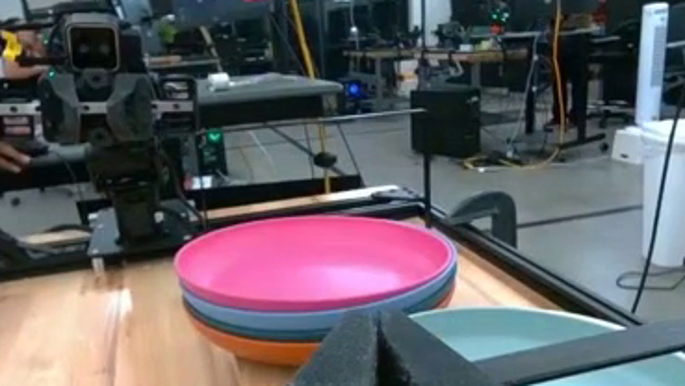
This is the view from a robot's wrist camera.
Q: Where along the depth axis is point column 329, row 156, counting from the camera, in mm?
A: 1472 millimeters
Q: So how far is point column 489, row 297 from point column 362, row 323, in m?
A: 0.476 meters
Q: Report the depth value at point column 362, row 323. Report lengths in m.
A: 0.101 meters
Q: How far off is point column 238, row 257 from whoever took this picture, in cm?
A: 47.4 centimeters
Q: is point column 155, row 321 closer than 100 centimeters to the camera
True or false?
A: True
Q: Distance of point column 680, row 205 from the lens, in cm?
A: 230.9 centimeters
